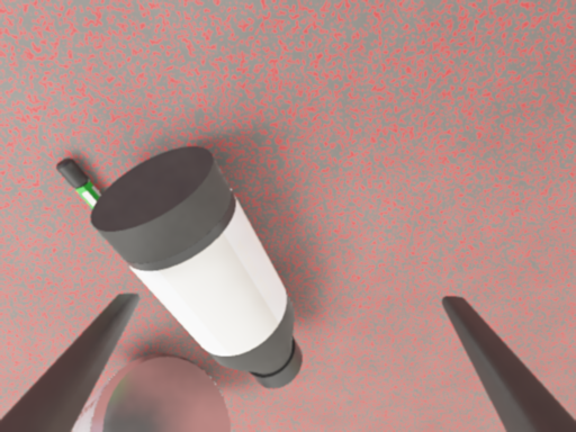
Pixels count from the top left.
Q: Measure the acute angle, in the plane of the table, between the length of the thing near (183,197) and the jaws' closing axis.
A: 71 deg.
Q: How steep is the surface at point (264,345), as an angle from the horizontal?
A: 28 deg.
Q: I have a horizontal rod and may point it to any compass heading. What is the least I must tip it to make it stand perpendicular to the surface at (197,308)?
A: 86 deg.
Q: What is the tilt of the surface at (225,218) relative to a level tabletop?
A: 65 deg.
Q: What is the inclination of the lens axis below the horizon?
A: 51 deg.
